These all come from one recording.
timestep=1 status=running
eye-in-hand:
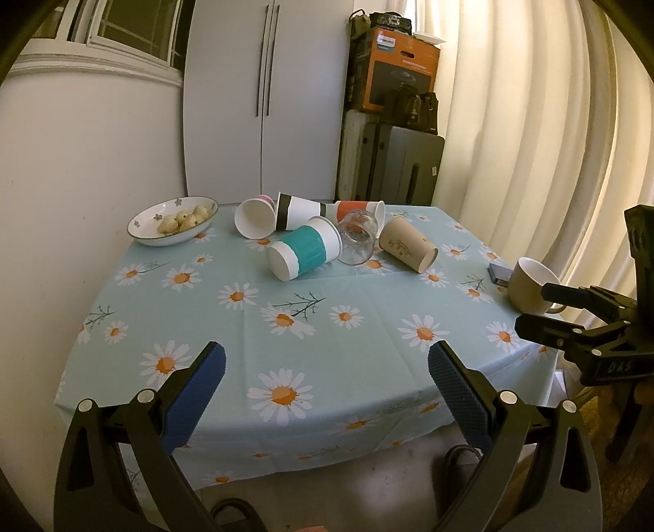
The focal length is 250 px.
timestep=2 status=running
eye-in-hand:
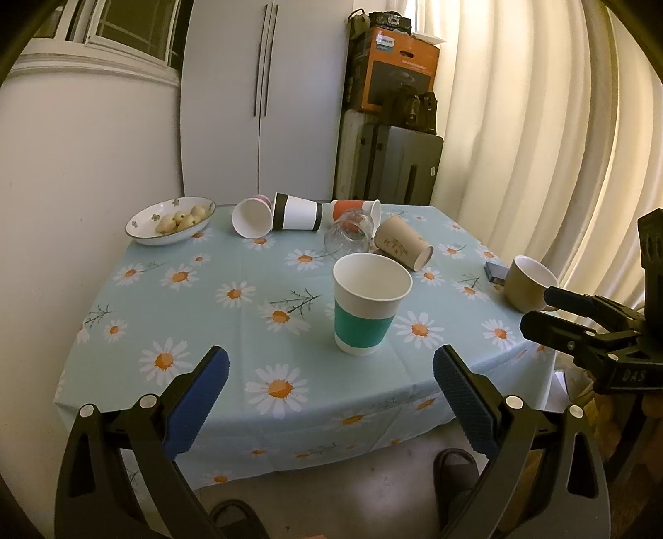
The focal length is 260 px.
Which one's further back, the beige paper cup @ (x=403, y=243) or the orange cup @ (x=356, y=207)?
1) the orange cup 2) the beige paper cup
1
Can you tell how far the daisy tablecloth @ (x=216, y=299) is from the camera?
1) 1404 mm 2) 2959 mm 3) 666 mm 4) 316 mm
4
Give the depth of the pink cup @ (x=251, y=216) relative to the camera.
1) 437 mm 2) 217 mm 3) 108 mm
1
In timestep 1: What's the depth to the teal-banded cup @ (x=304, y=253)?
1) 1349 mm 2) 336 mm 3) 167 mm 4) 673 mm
2
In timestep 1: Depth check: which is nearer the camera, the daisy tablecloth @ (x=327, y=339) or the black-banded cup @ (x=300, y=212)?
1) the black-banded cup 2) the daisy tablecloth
2
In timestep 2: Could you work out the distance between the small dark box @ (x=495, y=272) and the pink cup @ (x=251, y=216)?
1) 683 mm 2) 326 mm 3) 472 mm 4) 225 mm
3
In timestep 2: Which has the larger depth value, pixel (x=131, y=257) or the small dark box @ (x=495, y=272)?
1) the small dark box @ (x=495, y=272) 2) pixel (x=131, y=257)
1
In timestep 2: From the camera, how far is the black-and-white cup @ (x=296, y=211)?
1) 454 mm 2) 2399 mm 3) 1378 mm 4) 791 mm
1
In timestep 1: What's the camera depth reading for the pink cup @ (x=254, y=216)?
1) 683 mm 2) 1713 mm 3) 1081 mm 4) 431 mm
4
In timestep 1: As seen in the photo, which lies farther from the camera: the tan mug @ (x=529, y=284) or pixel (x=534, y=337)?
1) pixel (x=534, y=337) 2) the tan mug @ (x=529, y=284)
2
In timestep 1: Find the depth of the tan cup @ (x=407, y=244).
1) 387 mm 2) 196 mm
1
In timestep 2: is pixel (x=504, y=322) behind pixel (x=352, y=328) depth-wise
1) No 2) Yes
2
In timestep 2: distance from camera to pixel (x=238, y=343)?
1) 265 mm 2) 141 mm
1
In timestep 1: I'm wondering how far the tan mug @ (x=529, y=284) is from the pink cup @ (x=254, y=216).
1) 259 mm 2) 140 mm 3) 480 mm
3
